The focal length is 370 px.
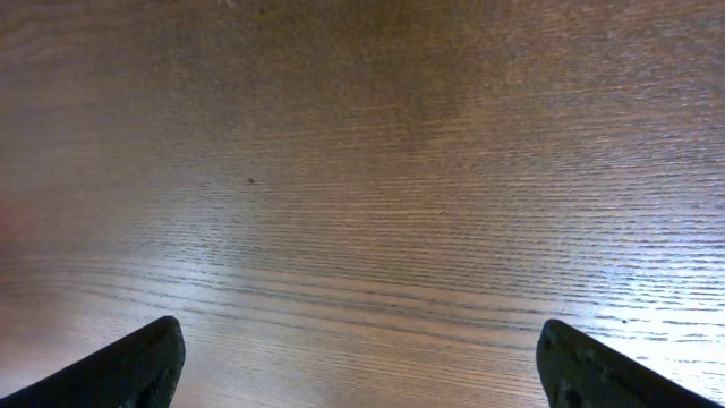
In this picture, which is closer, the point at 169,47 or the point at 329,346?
the point at 169,47

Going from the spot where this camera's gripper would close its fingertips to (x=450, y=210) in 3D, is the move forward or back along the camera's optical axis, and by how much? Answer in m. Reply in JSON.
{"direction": "forward", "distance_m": 0.066}

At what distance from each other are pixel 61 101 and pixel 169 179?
0.273ft

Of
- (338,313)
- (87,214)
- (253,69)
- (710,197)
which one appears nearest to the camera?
(710,197)

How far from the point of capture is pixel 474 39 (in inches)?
5.37

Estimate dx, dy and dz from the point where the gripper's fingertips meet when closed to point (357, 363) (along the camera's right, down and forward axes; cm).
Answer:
(-0.1, 5.6, 11.2)

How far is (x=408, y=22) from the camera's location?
0.142 metres

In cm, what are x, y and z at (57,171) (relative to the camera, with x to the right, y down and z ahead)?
(-19.7, -2.0, 23.8)

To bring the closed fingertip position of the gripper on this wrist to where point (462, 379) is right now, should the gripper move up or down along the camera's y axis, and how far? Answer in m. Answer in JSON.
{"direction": "down", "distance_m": 0.055}

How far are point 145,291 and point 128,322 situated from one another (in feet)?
0.129

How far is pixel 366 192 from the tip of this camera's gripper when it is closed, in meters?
0.086

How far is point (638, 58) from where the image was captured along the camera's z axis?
12.3 cm

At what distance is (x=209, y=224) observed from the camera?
209mm

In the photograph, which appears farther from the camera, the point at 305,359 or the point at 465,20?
the point at 305,359

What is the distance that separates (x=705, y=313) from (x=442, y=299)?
0.329 ft

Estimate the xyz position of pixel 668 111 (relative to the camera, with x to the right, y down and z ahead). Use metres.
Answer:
(0.106, -0.031, 0.125)

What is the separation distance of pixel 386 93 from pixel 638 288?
0.129 meters

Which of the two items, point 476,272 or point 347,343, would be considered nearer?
point 476,272

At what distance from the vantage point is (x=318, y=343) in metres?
0.211

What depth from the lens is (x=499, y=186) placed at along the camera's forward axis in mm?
151

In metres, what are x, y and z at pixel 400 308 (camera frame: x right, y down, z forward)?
(0.021, 0.054, 0.185)

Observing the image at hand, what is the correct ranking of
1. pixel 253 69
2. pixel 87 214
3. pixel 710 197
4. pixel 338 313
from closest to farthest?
pixel 710 197
pixel 253 69
pixel 338 313
pixel 87 214

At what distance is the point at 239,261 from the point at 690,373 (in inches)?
8.53

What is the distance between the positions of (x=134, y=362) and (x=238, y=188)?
0.417 ft

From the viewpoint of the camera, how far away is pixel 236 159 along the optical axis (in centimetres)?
18.8

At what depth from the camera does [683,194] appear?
0.429ft

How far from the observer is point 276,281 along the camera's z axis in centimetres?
20.6
